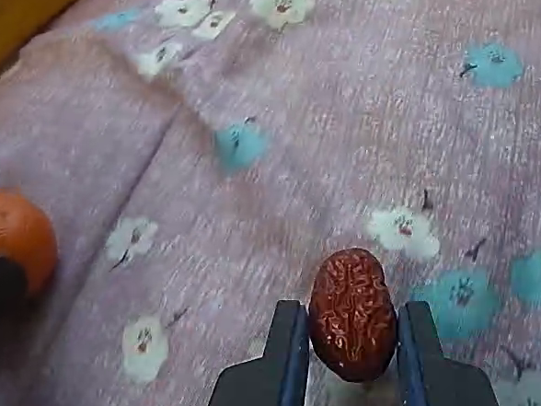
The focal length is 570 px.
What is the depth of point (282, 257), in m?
0.156
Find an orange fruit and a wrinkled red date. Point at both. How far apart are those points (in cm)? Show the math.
Orange fruit: pixel (5, 224), depth ≈ 14.6 cm
Wrinkled red date: pixel (352, 315), depth ≈ 11.5 cm
Offset in the image plane ≈ 10.3 cm
Depth offset = 14.6 − 11.5 = 3.1 cm
Straight-line distance = √(offset in the image plane² + depth offset²) = √(10.3² + 3.1²) = 10.8 cm
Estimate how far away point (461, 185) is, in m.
0.162
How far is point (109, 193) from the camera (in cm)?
18.0
